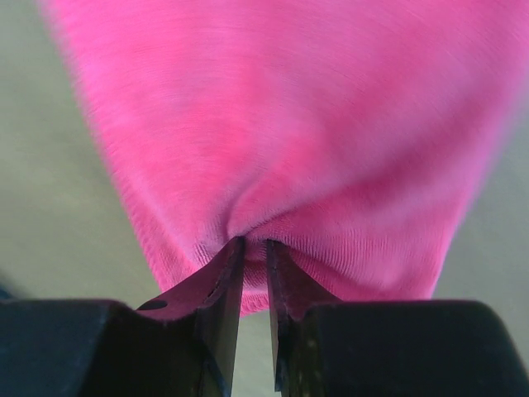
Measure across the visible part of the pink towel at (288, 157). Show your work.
Physical size ~ 15.1 cm
Opposite edges: (103, 157), (490, 157)
Size in pixels = 490 - 103 = 387 px
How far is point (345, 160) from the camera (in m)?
0.118
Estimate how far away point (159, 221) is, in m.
0.151
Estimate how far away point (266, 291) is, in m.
0.156
